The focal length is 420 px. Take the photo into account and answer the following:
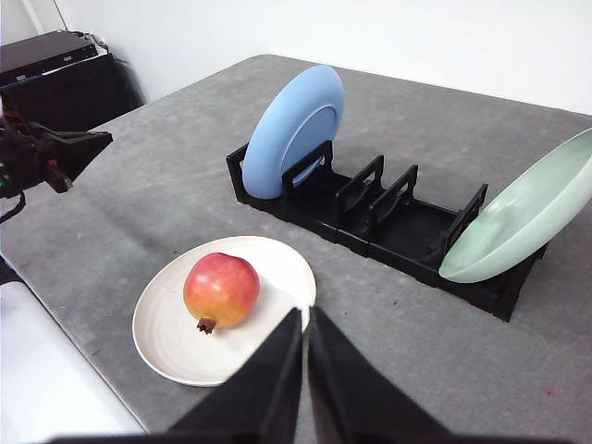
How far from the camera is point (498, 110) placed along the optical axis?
75.7 centimetres

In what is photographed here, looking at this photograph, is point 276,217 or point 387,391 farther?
point 276,217

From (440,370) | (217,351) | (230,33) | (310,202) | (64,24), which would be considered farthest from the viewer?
(64,24)

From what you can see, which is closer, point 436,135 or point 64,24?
point 436,135

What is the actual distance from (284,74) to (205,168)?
0.42 metres

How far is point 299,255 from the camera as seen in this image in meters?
0.50

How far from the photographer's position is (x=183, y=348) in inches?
17.42

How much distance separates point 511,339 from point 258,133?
13.49 inches

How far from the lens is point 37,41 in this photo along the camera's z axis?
69.84 inches

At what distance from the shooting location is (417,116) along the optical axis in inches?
30.64

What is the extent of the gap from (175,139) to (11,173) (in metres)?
0.41

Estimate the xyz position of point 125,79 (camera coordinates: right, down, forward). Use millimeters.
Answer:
(-774, -614, 1820)

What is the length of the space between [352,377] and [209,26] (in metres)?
1.36

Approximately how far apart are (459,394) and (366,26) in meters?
0.78

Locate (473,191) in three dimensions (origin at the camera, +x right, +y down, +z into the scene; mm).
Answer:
(238, -41, 592)

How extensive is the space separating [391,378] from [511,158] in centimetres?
41.8

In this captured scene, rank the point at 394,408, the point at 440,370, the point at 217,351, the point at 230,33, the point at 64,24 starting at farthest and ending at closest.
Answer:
1. the point at 64,24
2. the point at 230,33
3. the point at 217,351
4. the point at 440,370
5. the point at 394,408

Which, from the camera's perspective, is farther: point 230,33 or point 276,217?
point 230,33

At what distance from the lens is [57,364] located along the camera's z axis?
0.45m

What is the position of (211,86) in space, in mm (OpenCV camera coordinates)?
(-226, -328, 1022)

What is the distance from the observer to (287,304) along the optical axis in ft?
1.55

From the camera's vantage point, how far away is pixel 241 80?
3.362ft

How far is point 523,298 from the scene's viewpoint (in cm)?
44.8
